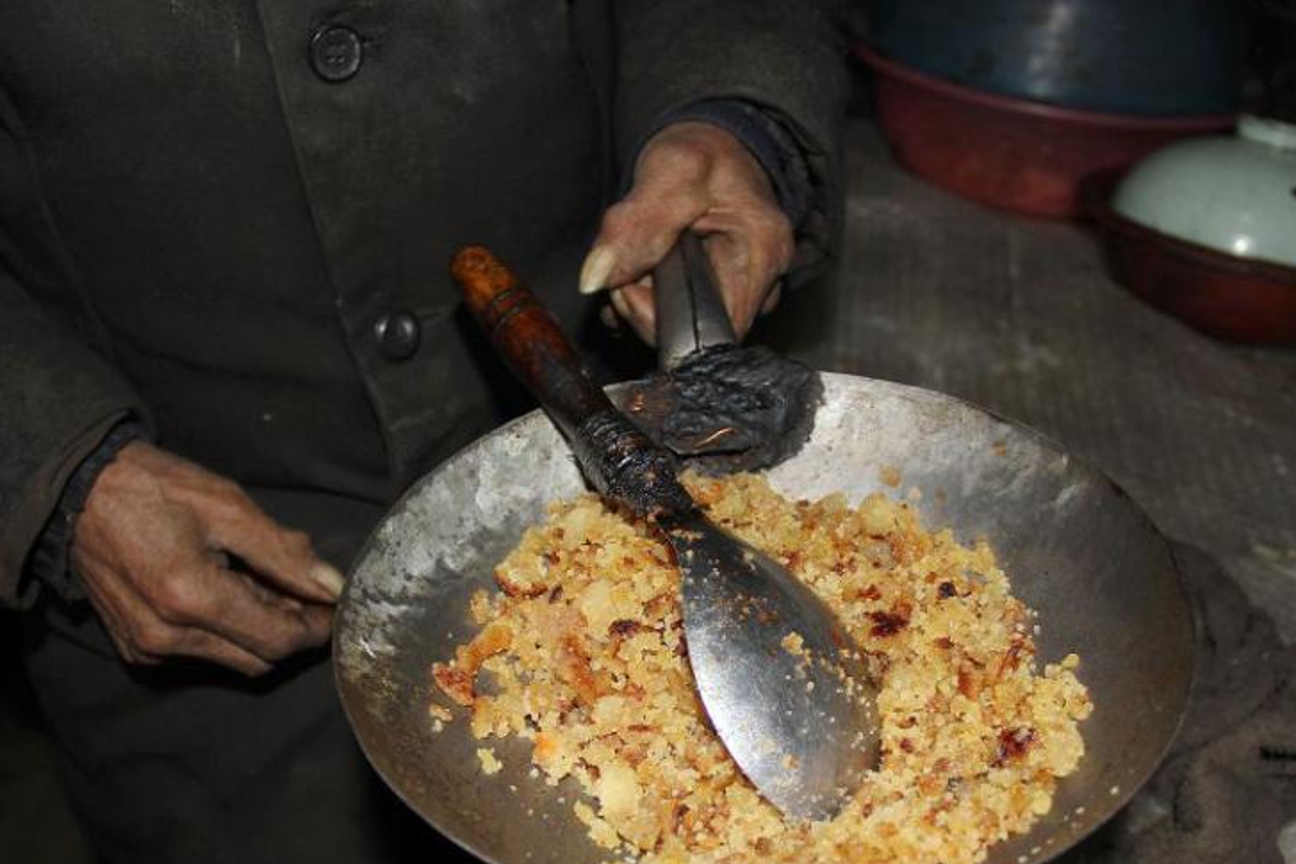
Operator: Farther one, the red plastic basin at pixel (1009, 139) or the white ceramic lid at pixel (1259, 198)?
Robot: red plastic basin
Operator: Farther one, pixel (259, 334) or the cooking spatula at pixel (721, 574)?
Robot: pixel (259, 334)
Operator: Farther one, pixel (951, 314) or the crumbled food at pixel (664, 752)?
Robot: pixel (951, 314)
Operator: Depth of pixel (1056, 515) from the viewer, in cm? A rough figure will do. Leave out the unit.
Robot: 66
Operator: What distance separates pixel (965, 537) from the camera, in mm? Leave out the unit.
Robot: 690
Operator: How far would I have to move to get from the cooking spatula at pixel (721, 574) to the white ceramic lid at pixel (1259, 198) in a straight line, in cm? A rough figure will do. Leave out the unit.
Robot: 65
